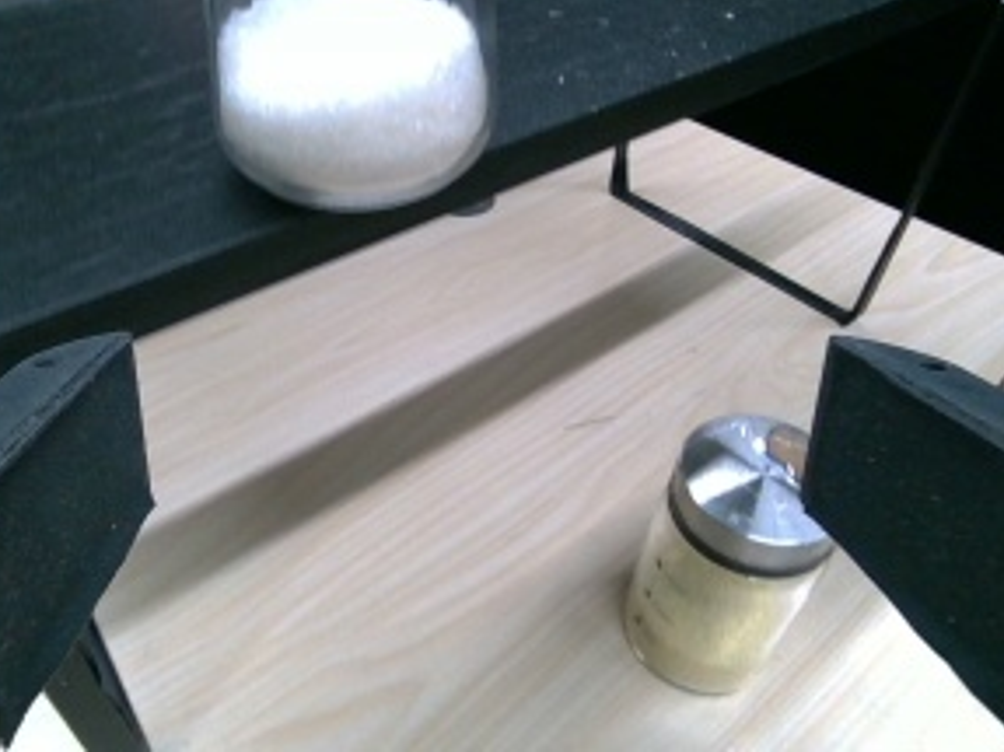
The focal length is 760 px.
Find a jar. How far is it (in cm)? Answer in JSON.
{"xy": [351, 15], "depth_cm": 14.3}
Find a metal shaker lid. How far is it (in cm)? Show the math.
Location: (746, 522)
Opposite edges: (726, 416), (762, 570)
Size in pixels = sqrt((762 - 726)^2 + (570 - 416)^2) = 158 px
Real size ≈ 5.3 cm
Depth = focal length * real size / size in pixels = 760 * 5.3 / 158 = 25.5 cm
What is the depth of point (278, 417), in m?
0.422
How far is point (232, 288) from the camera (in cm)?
17.4
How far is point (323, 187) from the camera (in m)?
0.163
